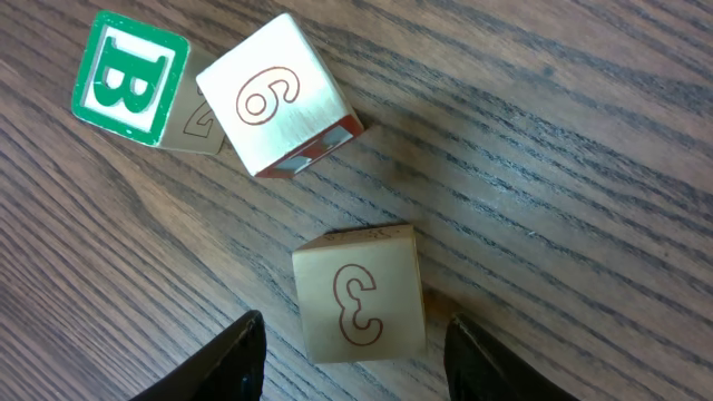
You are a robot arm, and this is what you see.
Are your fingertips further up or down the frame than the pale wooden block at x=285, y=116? down
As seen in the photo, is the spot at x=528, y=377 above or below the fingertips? below
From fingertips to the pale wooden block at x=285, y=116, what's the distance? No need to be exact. 0.06 m
